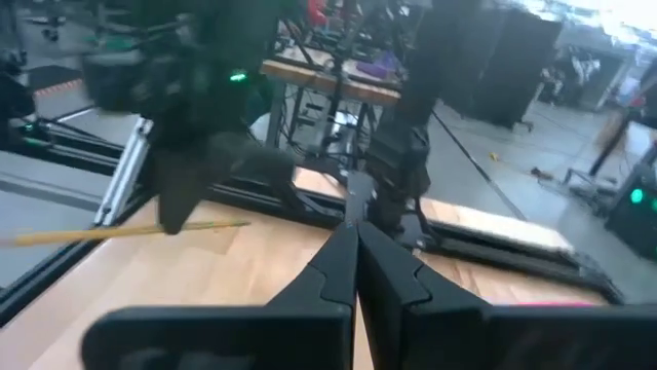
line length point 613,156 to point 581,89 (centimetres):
143.3
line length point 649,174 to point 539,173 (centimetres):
97.0
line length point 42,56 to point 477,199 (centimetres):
430.9
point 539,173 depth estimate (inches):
147.5
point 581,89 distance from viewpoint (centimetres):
457.6
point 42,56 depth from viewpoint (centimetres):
318.2
